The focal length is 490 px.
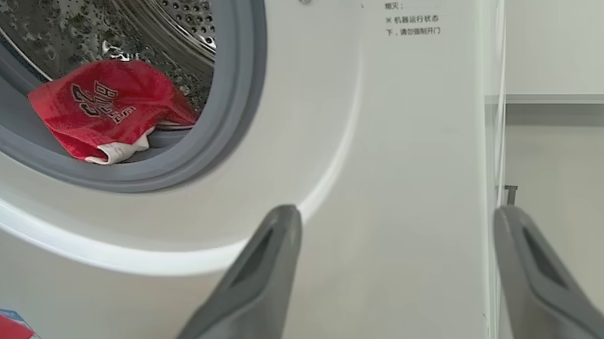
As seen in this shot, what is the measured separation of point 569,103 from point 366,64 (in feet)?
2.337

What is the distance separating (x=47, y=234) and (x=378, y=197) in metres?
0.314

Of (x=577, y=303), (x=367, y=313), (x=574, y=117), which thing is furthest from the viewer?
(x=574, y=117)

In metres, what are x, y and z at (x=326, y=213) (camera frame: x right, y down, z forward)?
(0.017, 0.029, 0.328)

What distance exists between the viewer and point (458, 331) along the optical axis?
0.359 m

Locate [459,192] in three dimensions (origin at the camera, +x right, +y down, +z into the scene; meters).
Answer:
(0.093, 0.013, 0.284)

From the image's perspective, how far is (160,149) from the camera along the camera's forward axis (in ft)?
1.312

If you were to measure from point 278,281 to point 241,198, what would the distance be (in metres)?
0.286

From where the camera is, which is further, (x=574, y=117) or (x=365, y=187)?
(x=574, y=117)

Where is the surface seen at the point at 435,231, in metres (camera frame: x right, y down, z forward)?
(0.085, 0.040, 0.308)

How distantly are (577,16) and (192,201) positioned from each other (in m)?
0.665

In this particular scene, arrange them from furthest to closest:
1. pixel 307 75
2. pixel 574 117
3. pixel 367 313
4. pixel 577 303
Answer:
pixel 574 117 → pixel 367 313 → pixel 307 75 → pixel 577 303

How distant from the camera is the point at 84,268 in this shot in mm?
461

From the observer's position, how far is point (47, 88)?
1.385 ft

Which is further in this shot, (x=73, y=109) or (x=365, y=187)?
(x=73, y=109)

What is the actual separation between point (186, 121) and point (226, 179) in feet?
0.445

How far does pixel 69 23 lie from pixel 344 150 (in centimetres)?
41.0

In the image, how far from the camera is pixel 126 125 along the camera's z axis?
17.27 inches

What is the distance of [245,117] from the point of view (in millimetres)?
324

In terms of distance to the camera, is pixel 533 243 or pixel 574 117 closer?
pixel 533 243

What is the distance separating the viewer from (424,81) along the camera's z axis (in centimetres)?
25.0

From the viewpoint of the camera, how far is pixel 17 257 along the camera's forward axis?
485 millimetres

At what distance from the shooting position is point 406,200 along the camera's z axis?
0.301 meters
